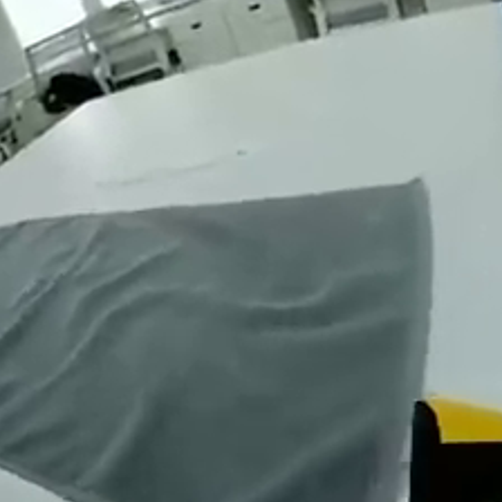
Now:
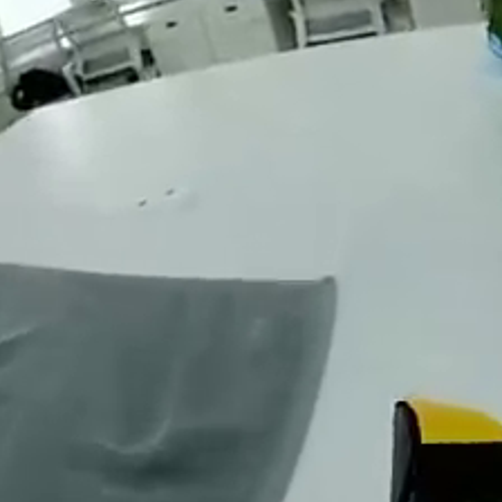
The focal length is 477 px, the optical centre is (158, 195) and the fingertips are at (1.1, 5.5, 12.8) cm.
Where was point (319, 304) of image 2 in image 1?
[414, 198]
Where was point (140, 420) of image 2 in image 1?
[280, 300]
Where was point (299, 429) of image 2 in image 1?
[424, 289]
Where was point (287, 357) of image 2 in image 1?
[403, 236]
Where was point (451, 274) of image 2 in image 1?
out of view
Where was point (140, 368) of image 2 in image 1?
[281, 259]
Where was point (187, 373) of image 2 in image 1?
[316, 260]
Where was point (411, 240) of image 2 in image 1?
[471, 154]
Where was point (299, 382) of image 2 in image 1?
[414, 254]
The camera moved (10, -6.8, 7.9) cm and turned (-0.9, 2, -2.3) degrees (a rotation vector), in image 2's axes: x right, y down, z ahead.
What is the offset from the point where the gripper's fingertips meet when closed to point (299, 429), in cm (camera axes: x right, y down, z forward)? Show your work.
Same point in image 1: (424, 289)
Lens distortion: too large to triangulate
Depth by eye ≈ 22.4 cm
Right of the camera ≈ 7.5 cm
Down from the camera ≈ 12.4 cm
From the fingertips = (right, down, depth) - fingertips = (7.5, 12.4, 22.4) - (1.1, 5.5, 12.8) = (6.4, 6.9, 9.6) cm
Is that point where the fingertips would close? no
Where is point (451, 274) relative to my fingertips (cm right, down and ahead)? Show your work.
Same point in image 1: out of view, so can't triangulate
Depth by eye ≈ 27.5 cm
Right of the camera ≈ 19.8 cm
Down from the camera ≈ 5.3 cm
From the fingertips = (right, down, depth) - fingertips = (19.8, 5.3, 27.5) - (1.1, 5.5, 12.8) = (18.7, -0.2, 14.7) cm
Is that point where the fingertips would close? no
